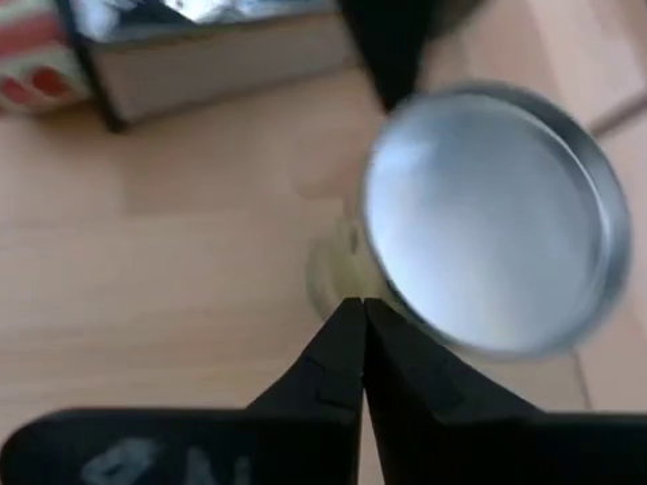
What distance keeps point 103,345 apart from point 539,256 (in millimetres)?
160

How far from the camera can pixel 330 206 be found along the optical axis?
0.201 metres

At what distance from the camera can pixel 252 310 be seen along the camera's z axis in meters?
0.185

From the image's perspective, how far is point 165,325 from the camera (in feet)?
0.585

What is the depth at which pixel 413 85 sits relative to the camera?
11.8 cm

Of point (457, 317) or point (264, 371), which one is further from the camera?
point (264, 371)

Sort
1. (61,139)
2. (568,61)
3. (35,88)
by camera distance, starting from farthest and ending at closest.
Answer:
(568,61) > (61,139) > (35,88)

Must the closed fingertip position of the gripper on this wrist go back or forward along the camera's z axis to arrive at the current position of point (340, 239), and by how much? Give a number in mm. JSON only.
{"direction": "forward", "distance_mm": 89}

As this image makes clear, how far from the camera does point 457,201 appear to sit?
0.115 metres

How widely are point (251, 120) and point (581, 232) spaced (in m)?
0.188

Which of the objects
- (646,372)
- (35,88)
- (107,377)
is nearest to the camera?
(107,377)

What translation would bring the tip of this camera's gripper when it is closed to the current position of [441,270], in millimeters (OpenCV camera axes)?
(20, -11, 1)

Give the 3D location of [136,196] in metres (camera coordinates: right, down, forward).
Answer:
(-0.100, -0.025, 0.232)

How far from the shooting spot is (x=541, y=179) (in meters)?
0.119

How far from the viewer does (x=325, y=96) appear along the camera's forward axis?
0.866 feet

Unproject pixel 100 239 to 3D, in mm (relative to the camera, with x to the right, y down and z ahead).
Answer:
(-93, -1, 182)

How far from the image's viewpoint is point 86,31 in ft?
0.557

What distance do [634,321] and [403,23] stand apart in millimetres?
251

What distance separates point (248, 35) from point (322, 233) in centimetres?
10.1

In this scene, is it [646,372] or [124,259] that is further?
[646,372]

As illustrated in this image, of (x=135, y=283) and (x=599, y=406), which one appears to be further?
(x=599, y=406)

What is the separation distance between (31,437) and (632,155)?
1.159ft

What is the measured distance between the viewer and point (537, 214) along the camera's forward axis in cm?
11.7

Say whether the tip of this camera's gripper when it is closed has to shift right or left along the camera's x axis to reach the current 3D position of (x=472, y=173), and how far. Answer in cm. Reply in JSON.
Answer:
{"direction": "right", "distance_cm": 3.0}

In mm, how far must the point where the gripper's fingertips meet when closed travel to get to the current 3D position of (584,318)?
58

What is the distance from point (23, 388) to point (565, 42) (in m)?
0.371

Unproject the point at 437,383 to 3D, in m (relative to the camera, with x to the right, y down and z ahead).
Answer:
(0.016, 0.020, 0.063)
